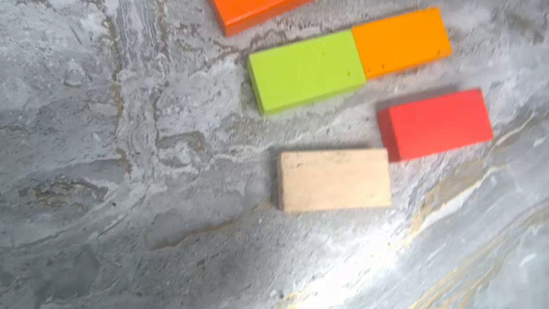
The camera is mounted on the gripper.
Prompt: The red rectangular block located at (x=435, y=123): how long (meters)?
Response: About 0.063 m.

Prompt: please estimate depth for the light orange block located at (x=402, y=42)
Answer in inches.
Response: About 6.8 in.

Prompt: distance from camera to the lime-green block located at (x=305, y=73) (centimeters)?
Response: About 16.3 cm.

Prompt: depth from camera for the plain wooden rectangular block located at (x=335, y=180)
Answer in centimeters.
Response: About 16.1 cm.

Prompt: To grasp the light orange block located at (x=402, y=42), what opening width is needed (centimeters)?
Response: About 3.0 cm.

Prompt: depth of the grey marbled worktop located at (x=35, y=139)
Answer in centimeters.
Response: About 15.3 cm.

